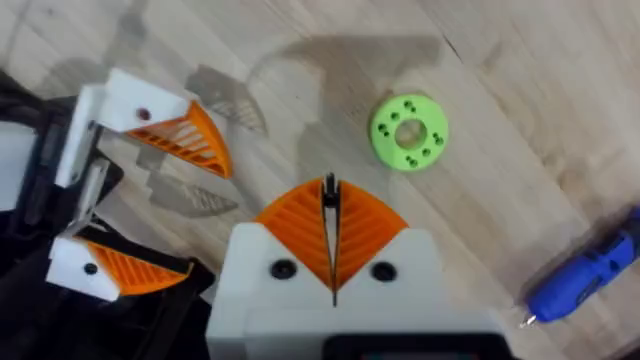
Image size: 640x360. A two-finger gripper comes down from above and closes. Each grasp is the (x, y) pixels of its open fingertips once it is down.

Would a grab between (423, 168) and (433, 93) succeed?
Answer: Yes

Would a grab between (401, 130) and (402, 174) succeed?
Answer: Yes

